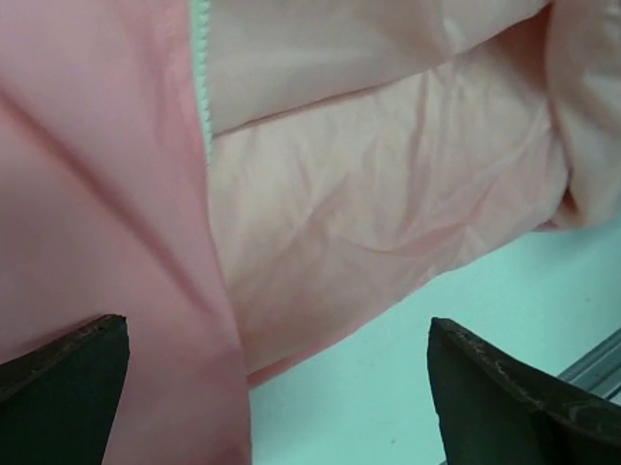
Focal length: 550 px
Relative to the surface at (247, 133), the surface at (279, 406) is further back by 3.4 centimeters.
Relative to the surface at (449, 353), the surface at (269, 374) is further back by 8.8 centimeters.
Relative to the surface at (322, 217), the surface at (398, 388) is further back by 5.7 centimeters.
The range from the camera to the surface at (311, 281) is 21.3 centimeters.
The 3D distance between the surface at (247, 133) and the surface at (398, 388) comes to 15.2 centimeters.
Straight-line distance, the surface at (449, 353) to the surface at (311, 281): 9.2 centimeters.
